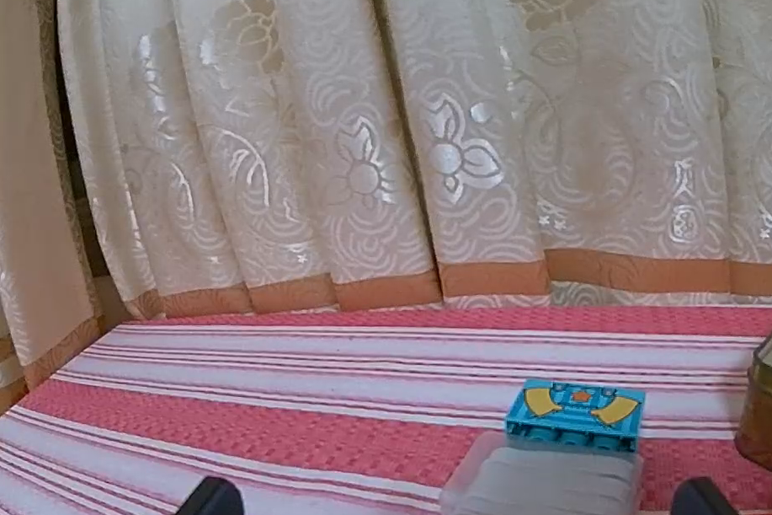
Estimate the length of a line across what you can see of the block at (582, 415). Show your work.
Physical size ≈ 6.3 cm
Edges: (510, 407), (640, 423)
Apparent size = √((640 - 510)² + (423 - 407)²) = 131 px
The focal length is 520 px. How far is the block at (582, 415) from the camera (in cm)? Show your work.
Depth = focal length · physical size / apparent size = 520 · 6.3 / 131 = 25.0 cm
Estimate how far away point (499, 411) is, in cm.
29.7
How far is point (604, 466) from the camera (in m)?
0.21
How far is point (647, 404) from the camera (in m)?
0.28
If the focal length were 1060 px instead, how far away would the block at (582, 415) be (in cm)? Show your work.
Depth = focal length · physical size / apparent size = 1060 · 6.3 / 131 = 51.0 cm
